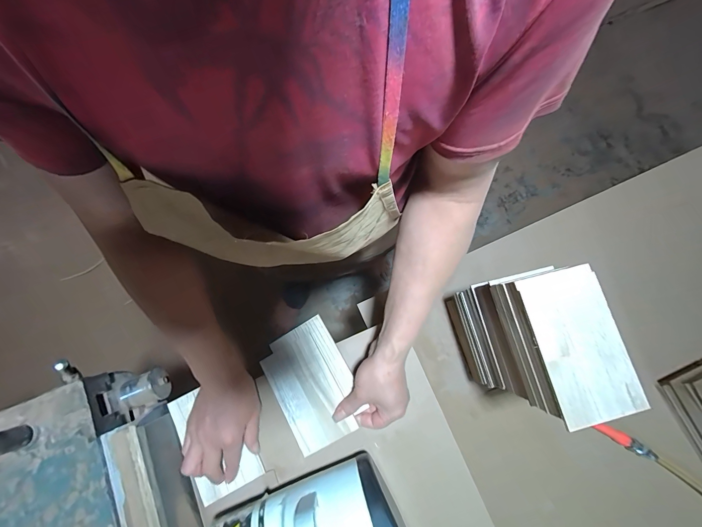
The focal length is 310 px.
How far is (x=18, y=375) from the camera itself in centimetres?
134.5

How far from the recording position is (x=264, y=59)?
145 mm

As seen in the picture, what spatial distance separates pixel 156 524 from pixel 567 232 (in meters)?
1.80

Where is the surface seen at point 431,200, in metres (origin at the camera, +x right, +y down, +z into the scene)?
(0.095, -0.075, 0.363)

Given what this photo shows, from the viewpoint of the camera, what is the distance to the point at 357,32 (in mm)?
142

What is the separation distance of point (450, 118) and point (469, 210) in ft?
0.55

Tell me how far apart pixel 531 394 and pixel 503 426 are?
282 mm

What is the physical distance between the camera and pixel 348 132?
0.647ft

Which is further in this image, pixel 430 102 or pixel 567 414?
pixel 567 414

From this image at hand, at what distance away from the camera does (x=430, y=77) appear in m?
0.17

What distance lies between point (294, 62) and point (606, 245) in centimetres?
171.6

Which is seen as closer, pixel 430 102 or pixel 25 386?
pixel 430 102

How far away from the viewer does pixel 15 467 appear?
1.397 ft

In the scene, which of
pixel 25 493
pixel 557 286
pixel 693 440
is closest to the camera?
pixel 557 286

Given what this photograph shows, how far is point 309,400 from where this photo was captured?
474 millimetres

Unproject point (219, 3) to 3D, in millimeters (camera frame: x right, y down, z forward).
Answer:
(-52, -103, 122)

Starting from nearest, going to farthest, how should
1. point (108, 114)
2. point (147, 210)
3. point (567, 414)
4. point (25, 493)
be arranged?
1. point (108, 114)
2. point (147, 210)
3. point (567, 414)
4. point (25, 493)

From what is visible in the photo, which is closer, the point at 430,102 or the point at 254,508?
the point at 430,102

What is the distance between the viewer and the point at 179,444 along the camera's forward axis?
1.548 feet

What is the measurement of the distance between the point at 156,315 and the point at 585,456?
818mm

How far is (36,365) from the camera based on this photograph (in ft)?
4.57

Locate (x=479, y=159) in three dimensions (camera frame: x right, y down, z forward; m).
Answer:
(0.111, -0.090, 0.265)

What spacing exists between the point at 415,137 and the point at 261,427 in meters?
0.47
